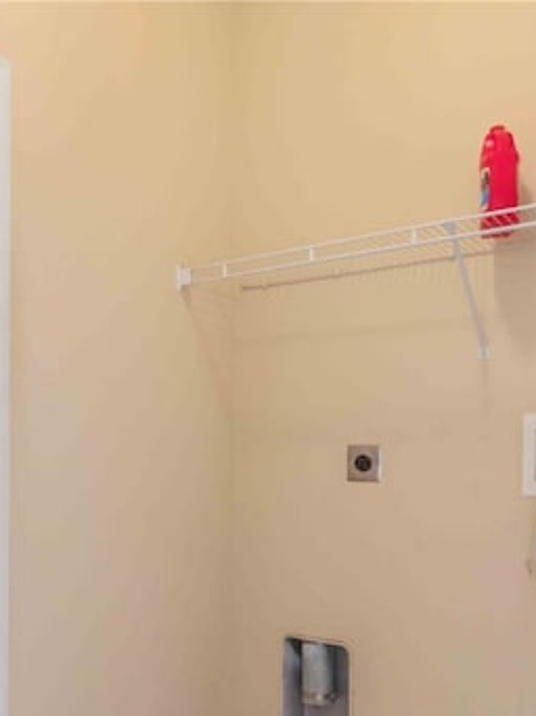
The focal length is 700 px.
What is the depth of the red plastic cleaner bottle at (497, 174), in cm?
184.4
